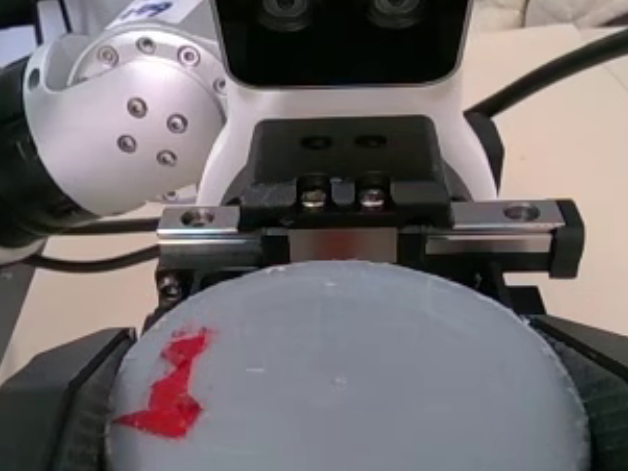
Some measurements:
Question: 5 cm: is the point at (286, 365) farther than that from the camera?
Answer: Yes

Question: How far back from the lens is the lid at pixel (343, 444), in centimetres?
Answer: 7.4 cm

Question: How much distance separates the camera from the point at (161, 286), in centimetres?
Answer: 13.9 cm

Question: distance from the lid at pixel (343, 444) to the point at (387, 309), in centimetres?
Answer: 1.9 cm

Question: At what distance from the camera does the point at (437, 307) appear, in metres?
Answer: 0.089 m

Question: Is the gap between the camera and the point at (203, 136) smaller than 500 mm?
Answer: Yes

